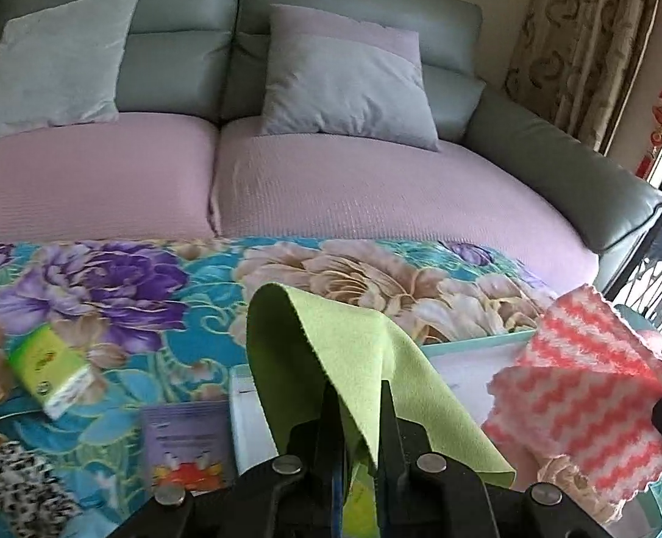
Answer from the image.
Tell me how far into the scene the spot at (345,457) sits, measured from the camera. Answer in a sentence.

It's about 3.4 inches away.

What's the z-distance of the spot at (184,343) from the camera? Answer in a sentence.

The depth is 10.7 inches.

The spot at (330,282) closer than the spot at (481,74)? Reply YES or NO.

YES

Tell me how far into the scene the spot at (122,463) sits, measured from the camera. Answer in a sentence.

The depth is 7.3 inches.

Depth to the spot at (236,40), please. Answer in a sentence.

I'd estimate 32.3 inches.

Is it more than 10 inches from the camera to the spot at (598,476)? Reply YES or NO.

NO

